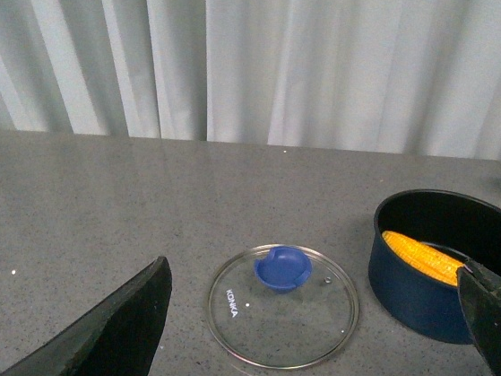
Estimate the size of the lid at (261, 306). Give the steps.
Physical size ≈ 16.5 cm
Edge pixels: (207, 306), (358, 306)
Size in pixels = 358 − 207 = 151 px
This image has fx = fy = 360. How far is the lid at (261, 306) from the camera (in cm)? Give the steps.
Distance = focal length × physical size ÷ size in pixels = 360 × 16.5 ÷ 151 = 39.3 cm
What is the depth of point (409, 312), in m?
0.362
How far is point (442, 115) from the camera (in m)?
0.680
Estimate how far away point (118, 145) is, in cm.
75.2
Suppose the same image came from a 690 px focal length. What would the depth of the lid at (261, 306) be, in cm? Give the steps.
Distance = focal length × physical size ÷ size in pixels = 690 × 16.5 ÷ 151 = 75.4 cm
